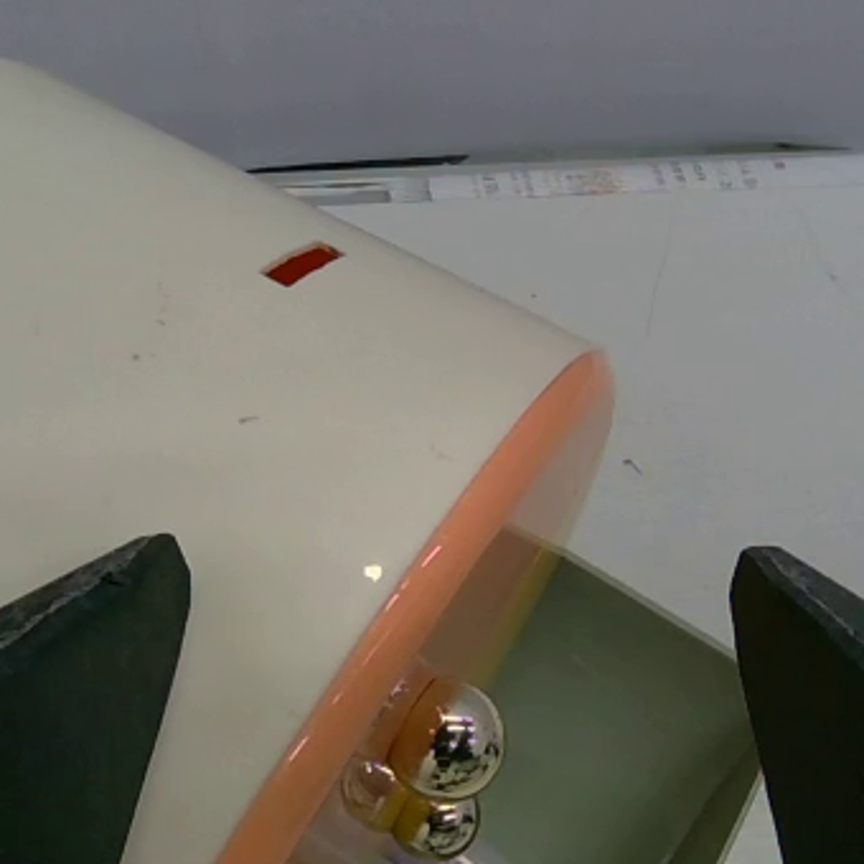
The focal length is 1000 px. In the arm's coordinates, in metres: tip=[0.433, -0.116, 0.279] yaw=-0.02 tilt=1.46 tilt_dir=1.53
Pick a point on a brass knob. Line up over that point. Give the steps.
Brass knob: at (435, 827)
Spot straight below the gripper: (448, 595)
Gap right in the picture ≈ 0.009 m
Gap up in the picture ≈ -0.012 m
Picture right, in the arm's axes = (cos(yaw), sin(yaw)) = (cos(-0.02), sin(-0.02)) = (1.000, -0.020)
Picture up, in the arm's axes = (-sin(yaw), cos(yaw)) = (0.020, 1.000)
Move = gap right × picture right + gap up × picture up = 0.009 × (1.000, -0.020) + (-0.012) × (0.020, 1.000) = (0.009, -0.012) m
Goal = tip + move = (0.433, -0.116) + (0.009, -0.012) = (0.442, -0.128) m
Length of the move = √(0.009² + (-0.012)²) = 0.015 m
Lined up already (within 0.02 m)? 0.015 < 0.02, so yes
